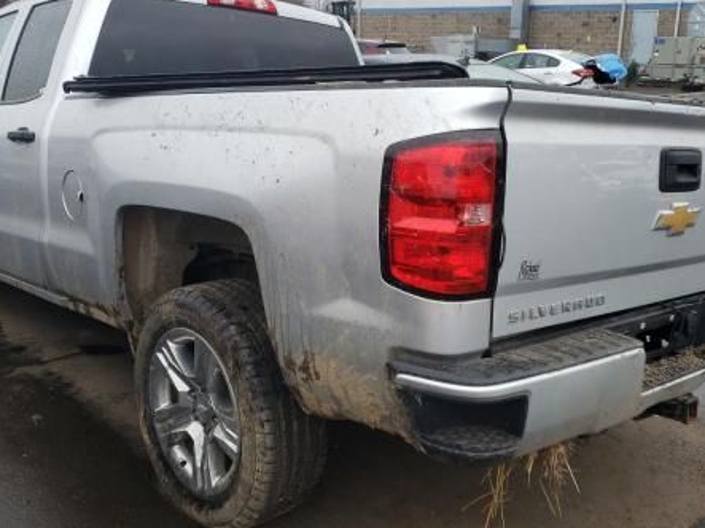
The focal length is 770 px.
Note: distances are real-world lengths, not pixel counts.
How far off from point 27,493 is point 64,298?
95 centimetres

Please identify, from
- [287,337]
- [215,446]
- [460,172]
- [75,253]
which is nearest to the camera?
[460,172]

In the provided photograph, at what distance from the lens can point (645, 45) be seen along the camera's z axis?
2912 cm

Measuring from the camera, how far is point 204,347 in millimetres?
2642

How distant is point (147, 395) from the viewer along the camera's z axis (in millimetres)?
2912

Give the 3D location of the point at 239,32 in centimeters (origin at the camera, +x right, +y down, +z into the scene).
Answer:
(-58, -120, 397)

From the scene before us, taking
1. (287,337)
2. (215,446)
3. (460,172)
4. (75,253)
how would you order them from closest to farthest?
1. (460,172)
2. (287,337)
3. (215,446)
4. (75,253)

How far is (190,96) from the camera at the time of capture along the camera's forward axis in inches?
103

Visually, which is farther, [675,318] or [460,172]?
[675,318]

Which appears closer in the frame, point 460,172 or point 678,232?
point 460,172

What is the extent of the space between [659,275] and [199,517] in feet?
5.81

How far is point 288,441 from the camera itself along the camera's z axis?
2460mm

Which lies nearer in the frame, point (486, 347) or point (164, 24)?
point (486, 347)

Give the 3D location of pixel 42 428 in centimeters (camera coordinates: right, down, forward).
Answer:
(-139, 73, 350)

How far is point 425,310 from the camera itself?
77.4 inches

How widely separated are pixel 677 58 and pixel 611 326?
26580 mm

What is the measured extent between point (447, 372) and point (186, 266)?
1526mm

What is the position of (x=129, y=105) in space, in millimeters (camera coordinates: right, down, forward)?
(-841, -599, 2912)

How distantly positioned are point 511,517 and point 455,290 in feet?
4.22

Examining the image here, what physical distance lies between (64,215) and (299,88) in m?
1.53

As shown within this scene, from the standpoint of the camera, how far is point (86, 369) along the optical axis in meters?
4.15

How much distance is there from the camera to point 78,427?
3.52 meters

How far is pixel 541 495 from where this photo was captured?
9.90 ft
